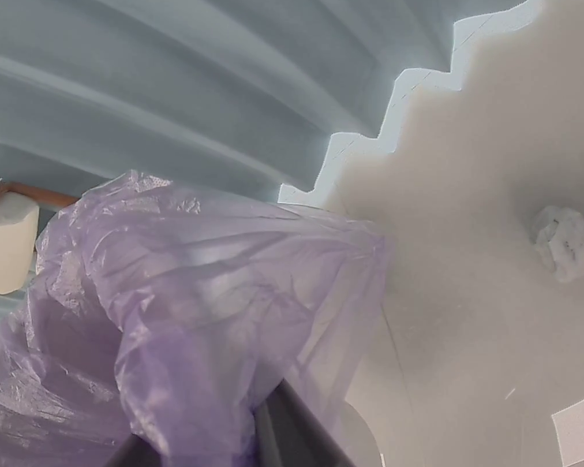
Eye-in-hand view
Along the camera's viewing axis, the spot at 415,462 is 0.434 metres out.
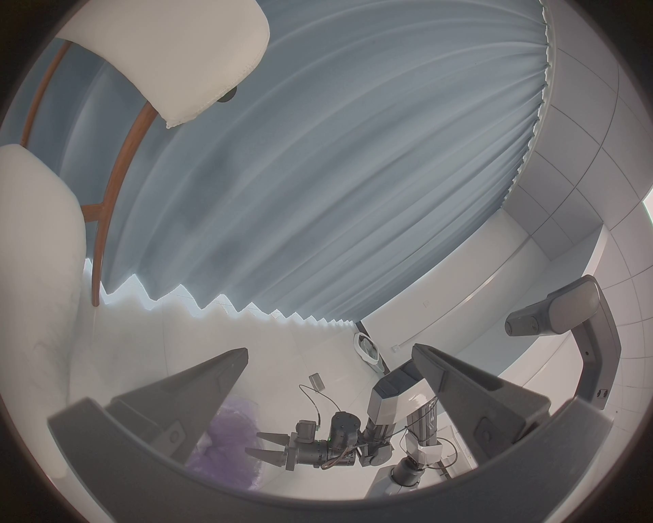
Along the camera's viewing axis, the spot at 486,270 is 1.686 metres out.
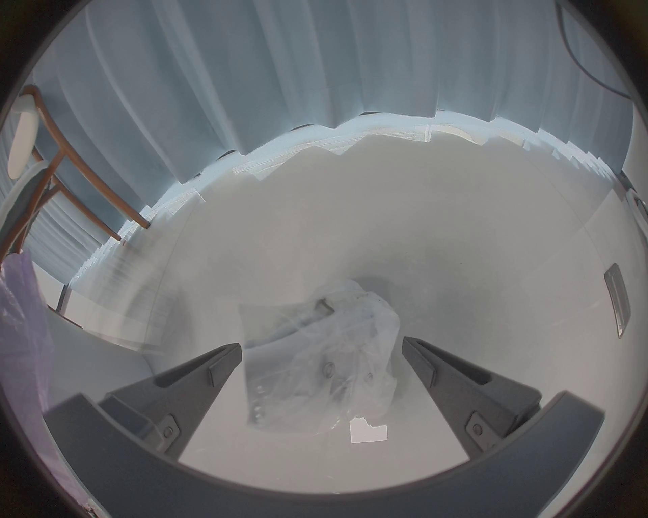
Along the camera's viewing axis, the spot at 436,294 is 0.146 metres out.
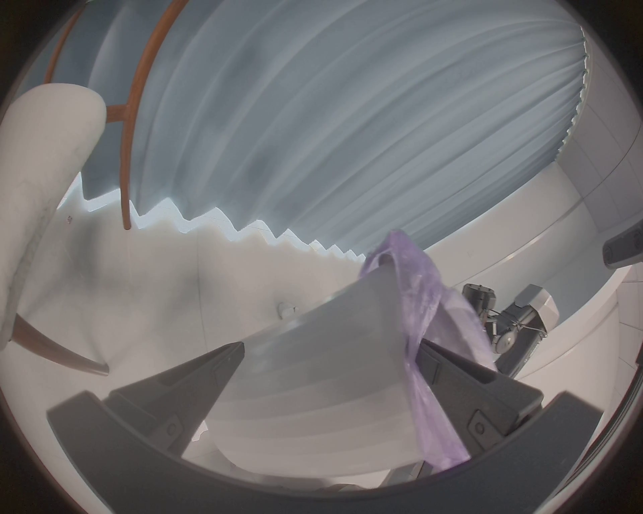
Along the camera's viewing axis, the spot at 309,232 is 0.915 metres out.
